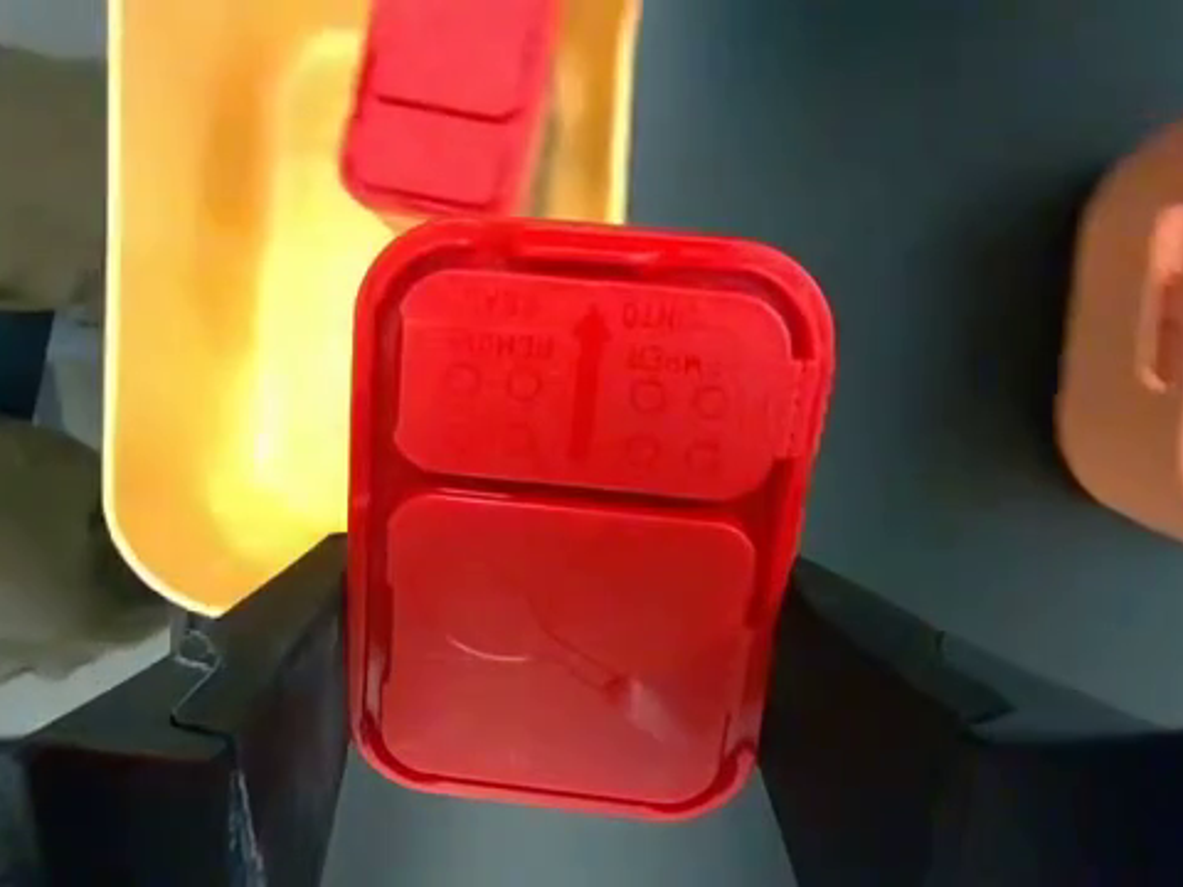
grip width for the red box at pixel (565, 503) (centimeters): 5
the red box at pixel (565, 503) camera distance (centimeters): 8
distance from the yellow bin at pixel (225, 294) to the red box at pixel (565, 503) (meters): 0.22
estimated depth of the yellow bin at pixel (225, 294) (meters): 0.27
